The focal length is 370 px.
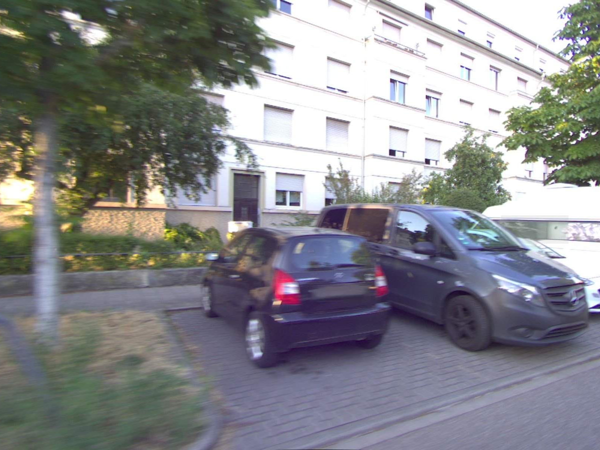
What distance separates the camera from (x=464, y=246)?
4737mm

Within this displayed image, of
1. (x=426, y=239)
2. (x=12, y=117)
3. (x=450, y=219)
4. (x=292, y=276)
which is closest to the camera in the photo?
(x=292, y=276)

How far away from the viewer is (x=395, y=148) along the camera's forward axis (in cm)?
2303

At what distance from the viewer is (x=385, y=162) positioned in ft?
66.4

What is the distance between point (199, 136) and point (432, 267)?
7.27m

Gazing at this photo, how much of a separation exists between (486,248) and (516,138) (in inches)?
274

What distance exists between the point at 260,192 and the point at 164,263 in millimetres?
8925

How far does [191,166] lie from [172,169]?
35.5 inches

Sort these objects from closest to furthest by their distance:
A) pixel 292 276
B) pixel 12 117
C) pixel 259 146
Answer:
pixel 292 276
pixel 12 117
pixel 259 146

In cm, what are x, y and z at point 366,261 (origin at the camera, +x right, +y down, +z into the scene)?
(76, 40, 417)

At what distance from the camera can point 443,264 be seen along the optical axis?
16.0 ft

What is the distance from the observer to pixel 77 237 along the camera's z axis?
8005 mm

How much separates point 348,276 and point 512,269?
6.60 feet

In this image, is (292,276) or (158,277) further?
(158,277)

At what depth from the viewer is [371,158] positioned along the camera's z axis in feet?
64.7

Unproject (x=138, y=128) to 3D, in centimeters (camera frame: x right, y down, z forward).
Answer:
(-408, -236, 966)

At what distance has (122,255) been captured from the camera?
27.5ft

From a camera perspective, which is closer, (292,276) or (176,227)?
(292,276)

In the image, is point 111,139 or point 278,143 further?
point 278,143

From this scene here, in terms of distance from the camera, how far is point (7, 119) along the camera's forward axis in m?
7.57

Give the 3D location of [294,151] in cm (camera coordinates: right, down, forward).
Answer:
(-22, -344, 1812)

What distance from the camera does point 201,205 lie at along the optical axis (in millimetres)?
15836

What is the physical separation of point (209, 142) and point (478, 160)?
1437 cm
